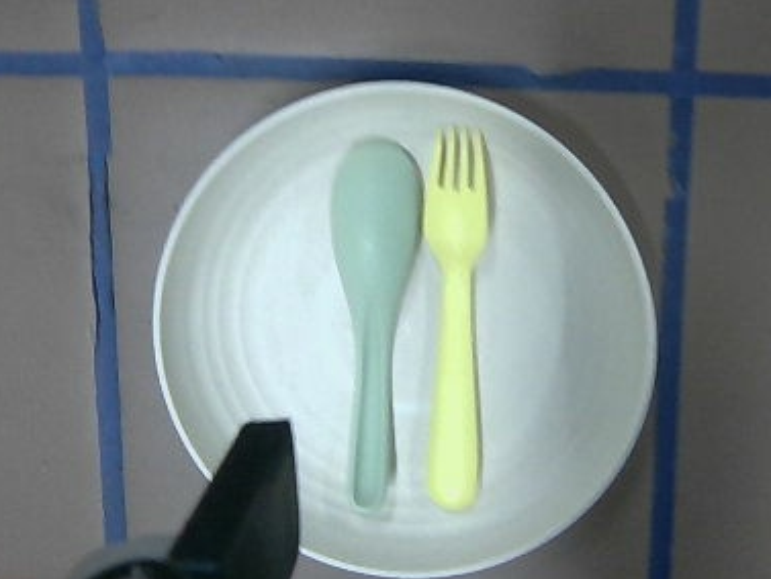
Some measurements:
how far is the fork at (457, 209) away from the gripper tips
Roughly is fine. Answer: 22 cm
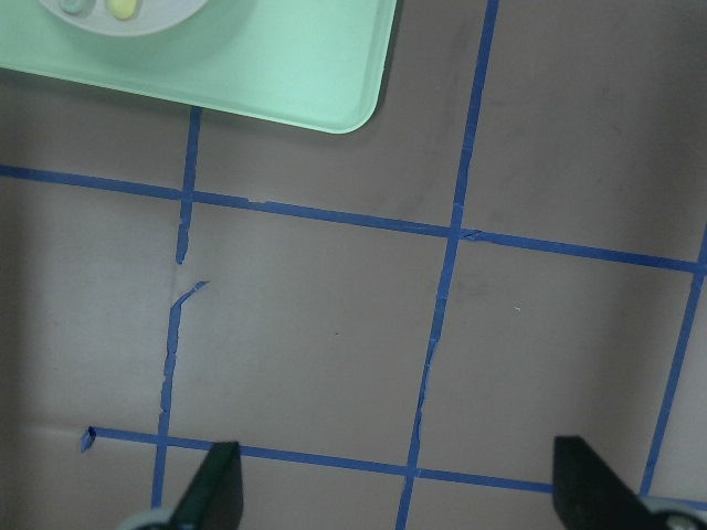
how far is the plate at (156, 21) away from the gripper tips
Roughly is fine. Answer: 42 cm
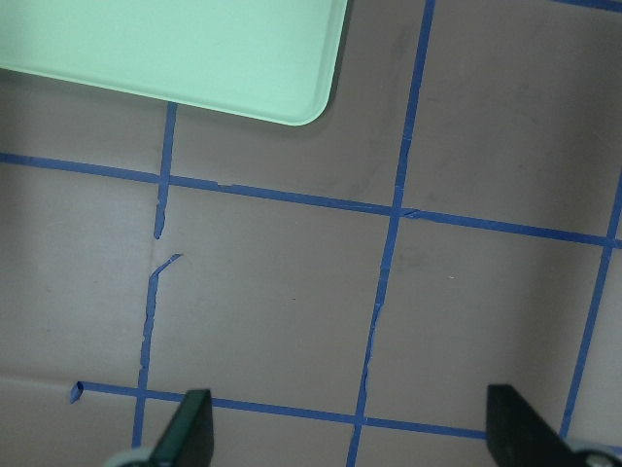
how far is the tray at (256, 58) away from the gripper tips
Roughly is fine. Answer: 38 cm
